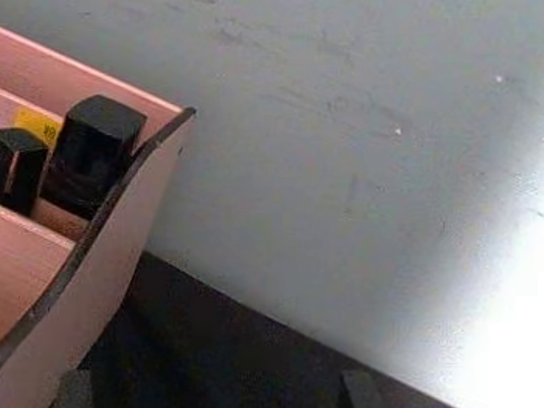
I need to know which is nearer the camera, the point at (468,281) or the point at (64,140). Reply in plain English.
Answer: Between the point at (468,281) and the point at (64,140), the one closer to the camera is the point at (64,140).
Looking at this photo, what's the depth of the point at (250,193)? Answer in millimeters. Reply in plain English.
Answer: From the lens, the point at (250,193) is about 420 mm away.
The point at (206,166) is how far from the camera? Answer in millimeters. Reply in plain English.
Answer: The distance from the camera to the point at (206,166) is 419 mm.
